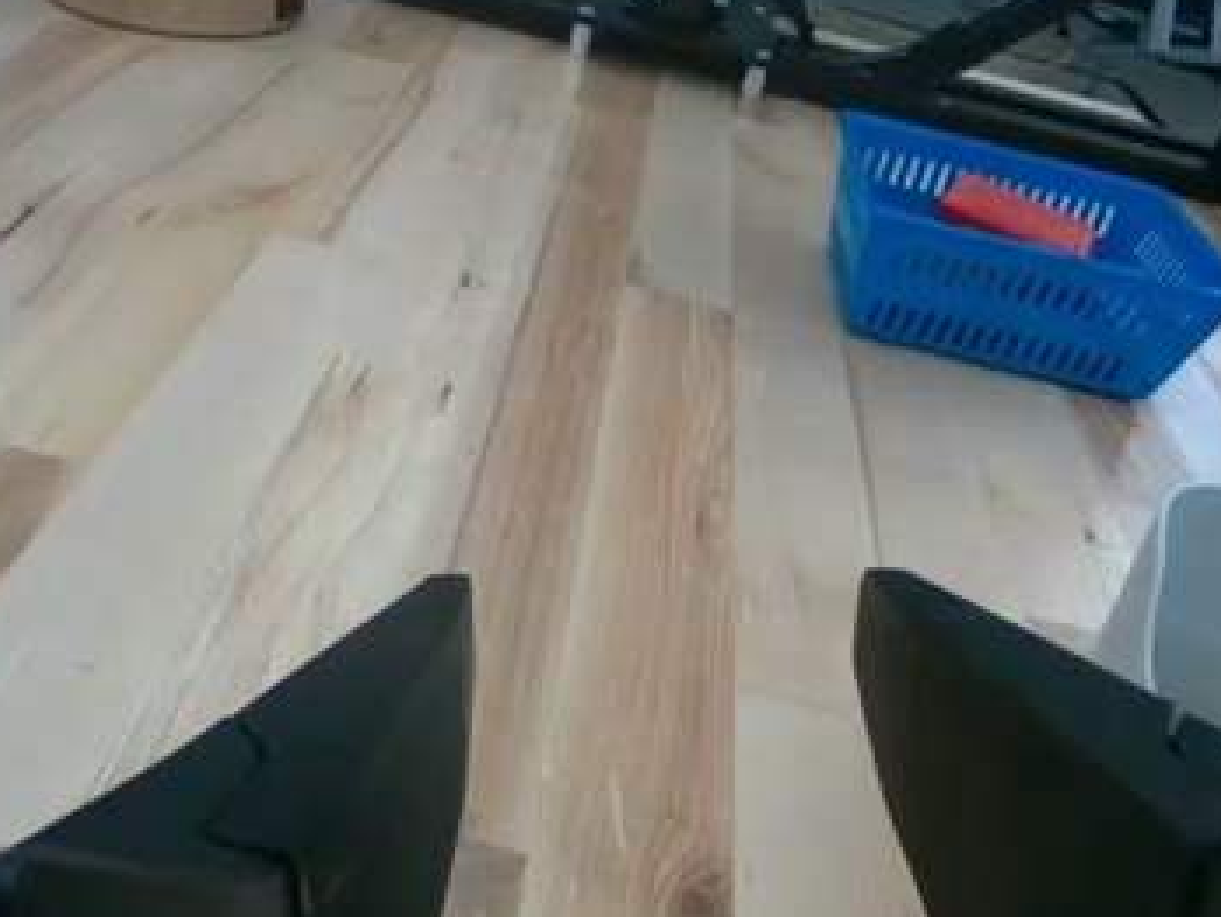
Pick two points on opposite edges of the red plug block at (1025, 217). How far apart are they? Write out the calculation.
Actual span ≈ 6.8 cm
Opposite edges: (947, 194), (1098, 239)
Span in the image = √((1098 − 947)² + (239 − 194)²) = 158 px
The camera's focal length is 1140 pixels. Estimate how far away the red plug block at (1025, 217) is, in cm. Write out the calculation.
Distance = focal length × actual span / span in the image = 1140 × 6.8 / 158 = 49.1 cm
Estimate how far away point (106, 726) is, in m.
0.240
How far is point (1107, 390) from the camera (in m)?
0.461
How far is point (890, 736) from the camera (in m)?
0.097
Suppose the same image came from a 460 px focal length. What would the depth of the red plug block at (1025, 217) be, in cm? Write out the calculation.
Distance = focal length × actual span / span in the image = 460 × 6.8 / 158 = 19.8 cm
